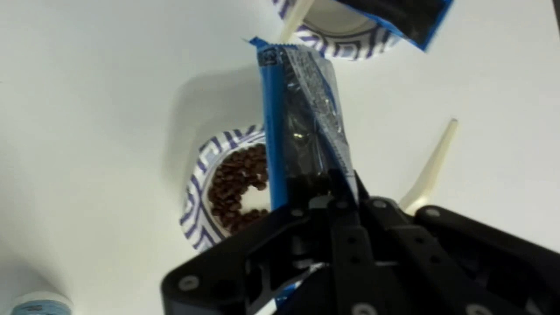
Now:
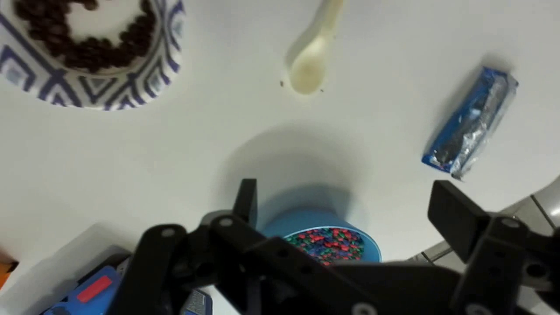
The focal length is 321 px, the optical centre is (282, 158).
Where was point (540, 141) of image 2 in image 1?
out of view
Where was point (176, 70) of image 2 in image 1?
hidden
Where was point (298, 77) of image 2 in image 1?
hidden
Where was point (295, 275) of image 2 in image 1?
on the gripper
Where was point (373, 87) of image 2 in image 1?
hidden
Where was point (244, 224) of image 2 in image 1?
on the gripper
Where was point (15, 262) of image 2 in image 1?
out of view
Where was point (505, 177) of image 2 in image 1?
out of view
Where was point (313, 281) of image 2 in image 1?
on the gripper
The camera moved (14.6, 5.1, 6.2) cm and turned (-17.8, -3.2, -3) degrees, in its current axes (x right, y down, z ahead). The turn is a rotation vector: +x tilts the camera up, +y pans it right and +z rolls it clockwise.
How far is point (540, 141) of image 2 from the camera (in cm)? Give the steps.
In image 1: out of view, so can't triangulate
Depth ≈ 44.1 cm
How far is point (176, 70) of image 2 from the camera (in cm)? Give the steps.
In image 1: hidden, so can't triangulate
Depth ≈ 27.0 cm
